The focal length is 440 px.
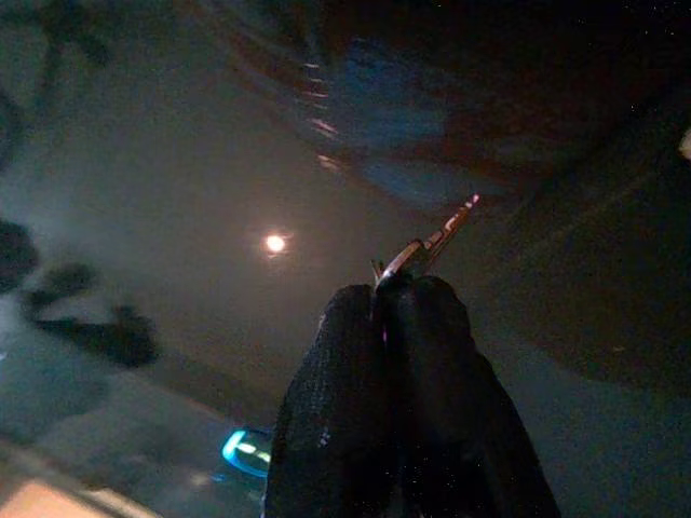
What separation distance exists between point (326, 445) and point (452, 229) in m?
0.062

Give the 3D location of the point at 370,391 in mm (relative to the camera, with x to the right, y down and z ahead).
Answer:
(4, 20, 64)

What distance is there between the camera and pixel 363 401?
2.46 inches

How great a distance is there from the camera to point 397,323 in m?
0.079

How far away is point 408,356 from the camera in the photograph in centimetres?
7.2

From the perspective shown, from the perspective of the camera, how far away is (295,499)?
0.055m

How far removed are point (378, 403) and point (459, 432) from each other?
0.039 ft

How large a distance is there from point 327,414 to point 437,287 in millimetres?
35

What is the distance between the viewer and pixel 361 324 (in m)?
0.076

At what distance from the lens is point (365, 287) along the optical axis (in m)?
0.090

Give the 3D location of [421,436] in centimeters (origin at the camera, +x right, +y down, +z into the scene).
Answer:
(1.1, 2.6, 6.2)

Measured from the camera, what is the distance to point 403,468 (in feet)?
0.203

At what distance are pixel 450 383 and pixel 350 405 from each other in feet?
0.052

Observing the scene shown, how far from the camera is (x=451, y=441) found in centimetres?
6.0

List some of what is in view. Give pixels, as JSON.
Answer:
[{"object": "dark glass tabletop", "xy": [163, 194]}]
